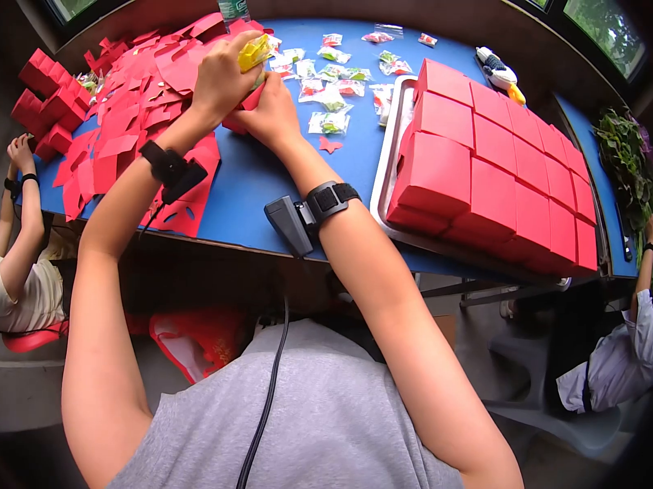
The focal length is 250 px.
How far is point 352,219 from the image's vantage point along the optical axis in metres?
0.27

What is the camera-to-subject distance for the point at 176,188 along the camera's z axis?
280 mm

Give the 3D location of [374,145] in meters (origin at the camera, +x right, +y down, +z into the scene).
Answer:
(0.072, -0.145, 0.345)

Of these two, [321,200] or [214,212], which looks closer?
[321,200]

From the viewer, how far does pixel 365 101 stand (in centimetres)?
35.9

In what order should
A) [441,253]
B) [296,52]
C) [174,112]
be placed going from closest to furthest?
[441,253], [174,112], [296,52]

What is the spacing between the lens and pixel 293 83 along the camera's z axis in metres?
0.37

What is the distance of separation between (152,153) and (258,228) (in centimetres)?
16.6

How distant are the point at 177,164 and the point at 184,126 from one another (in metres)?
0.05

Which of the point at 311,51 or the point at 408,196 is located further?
the point at 311,51

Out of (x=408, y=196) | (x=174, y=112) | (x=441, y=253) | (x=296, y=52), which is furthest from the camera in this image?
(x=296, y=52)

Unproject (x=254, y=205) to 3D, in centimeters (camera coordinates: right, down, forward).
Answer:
(-9.5, -5.1, 32.2)

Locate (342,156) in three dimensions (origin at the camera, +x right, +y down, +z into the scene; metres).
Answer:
(0.024, -0.123, 0.339)

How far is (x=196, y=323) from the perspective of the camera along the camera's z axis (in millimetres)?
808

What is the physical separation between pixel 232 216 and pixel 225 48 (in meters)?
0.22

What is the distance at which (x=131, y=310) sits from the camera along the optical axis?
74.3cm

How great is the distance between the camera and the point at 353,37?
0.41m

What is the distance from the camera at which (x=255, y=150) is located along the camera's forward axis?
34.4 centimetres

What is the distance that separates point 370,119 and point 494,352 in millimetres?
1321

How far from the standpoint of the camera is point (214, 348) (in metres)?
0.73

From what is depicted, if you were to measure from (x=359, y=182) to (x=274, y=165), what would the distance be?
121 mm

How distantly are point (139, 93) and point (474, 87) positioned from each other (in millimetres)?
586

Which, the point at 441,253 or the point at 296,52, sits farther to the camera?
the point at 296,52
